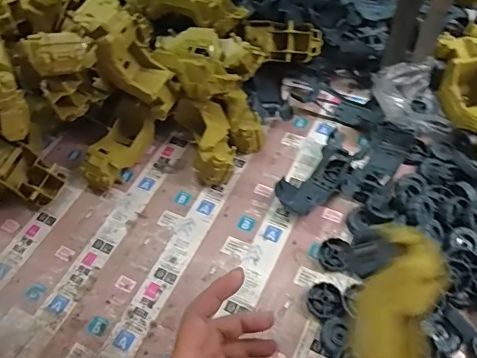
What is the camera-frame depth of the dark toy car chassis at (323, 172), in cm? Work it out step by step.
Edges: (292, 213), (365, 148)
Real size parallel to the image plane: about 13.0 cm
Size in pixels = sqrt((365 - 292)^2 + (213 - 148)^2) = 98 px
Focal length: about 430 px
Depth = focal length * real size / size in pixels = 430 * 13.0 / 98 = 57.0 cm
